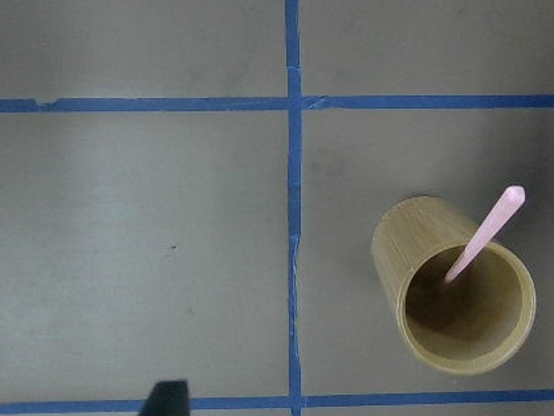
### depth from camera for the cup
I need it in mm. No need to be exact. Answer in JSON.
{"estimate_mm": 405}

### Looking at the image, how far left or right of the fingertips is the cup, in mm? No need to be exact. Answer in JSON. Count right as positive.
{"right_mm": 76}

